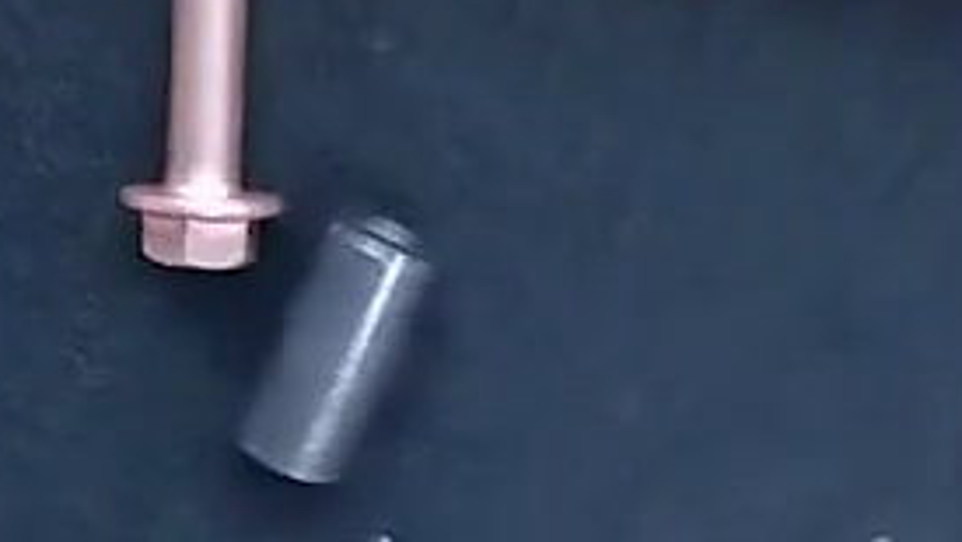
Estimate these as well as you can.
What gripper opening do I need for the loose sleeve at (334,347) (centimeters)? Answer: 1.7 cm
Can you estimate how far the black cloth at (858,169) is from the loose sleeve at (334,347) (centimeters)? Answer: 7.7 cm
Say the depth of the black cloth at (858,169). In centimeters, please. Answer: 22.2 cm
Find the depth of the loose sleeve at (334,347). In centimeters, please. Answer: 21.8 cm
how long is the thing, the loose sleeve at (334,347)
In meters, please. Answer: 0.039 m
